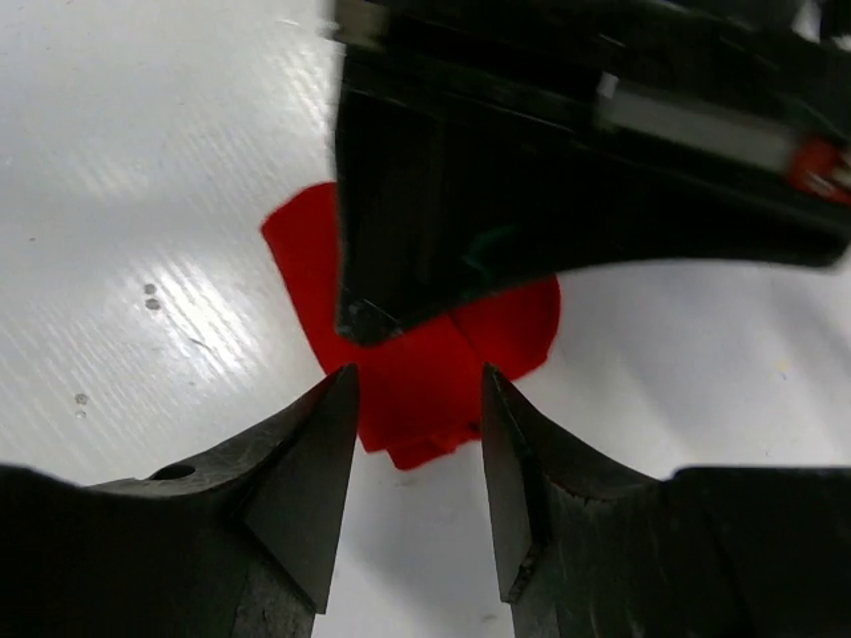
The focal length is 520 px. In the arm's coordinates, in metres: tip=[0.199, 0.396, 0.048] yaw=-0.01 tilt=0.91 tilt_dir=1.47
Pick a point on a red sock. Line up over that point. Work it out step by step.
Red sock: pixel (420, 378)
Going straight down, the gripper lands at: (413, 375)
Offset right in the image ≈ 0.002 m
Offset up in the image ≈ -0.001 m
Image right, in the arm's axes = (cos(yaw), sin(yaw)) = (cos(-0.01), sin(-0.01)) = (1.000, -0.010)
Image up, in the arm's axes = (-sin(yaw), cos(yaw)) = (0.010, 1.000)
Move = offset right × image right + offset up × image up = 0.002 × (1.000, -0.010) + (-0.001) × (0.010, 1.000) = (0.002, -0.001) m
New position = tip + move = (0.199, 0.396) + (0.002, -0.001) = (0.201, 0.395) m
Distance to move = √(0.002² + (-0.001)²) = 0.002 m
Lined up already (within 0.02 m)? 0.002 < 0.02, so yes
